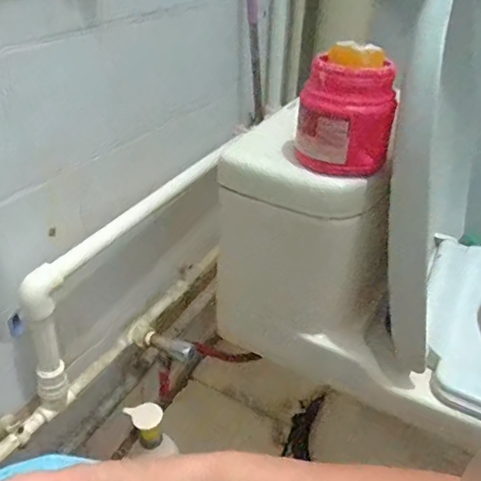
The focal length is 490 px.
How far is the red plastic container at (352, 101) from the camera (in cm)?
51.2
